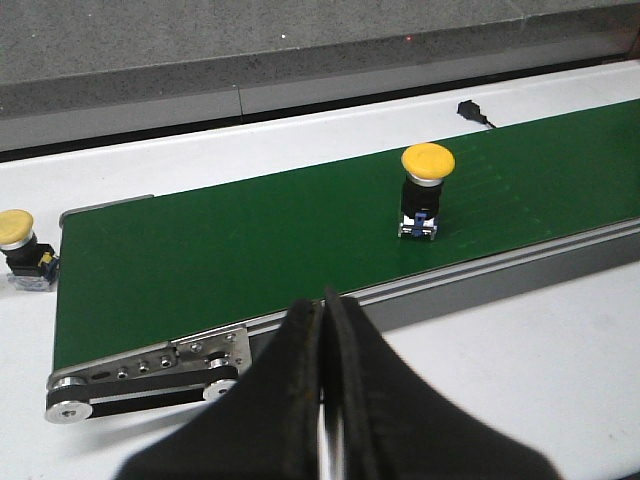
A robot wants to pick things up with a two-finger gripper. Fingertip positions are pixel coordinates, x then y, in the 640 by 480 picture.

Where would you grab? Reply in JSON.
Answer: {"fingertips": [[384, 181], [462, 195]]}

